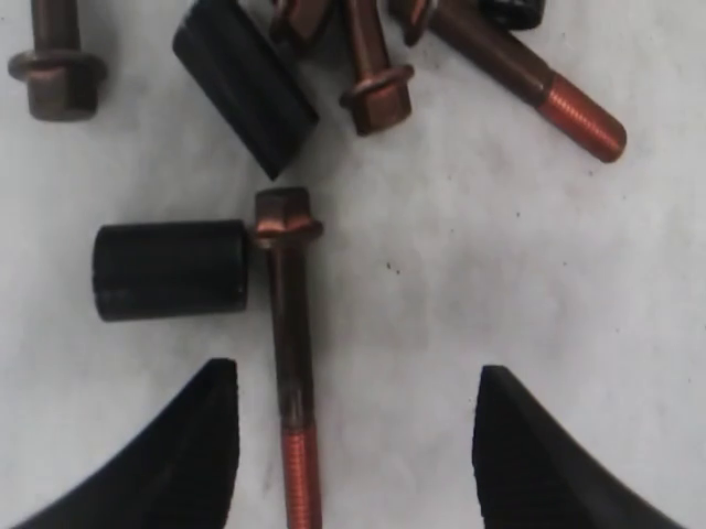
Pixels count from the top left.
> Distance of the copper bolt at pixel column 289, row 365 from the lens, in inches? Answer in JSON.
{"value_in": 5.2}
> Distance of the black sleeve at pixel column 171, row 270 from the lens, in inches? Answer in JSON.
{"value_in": 4.6}
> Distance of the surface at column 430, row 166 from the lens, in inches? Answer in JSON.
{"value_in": 5.5}
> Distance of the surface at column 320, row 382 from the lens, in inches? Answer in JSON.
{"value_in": 5.5}
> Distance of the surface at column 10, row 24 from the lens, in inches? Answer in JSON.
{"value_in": 4.7}
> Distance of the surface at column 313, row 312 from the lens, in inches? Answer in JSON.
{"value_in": 5.5}
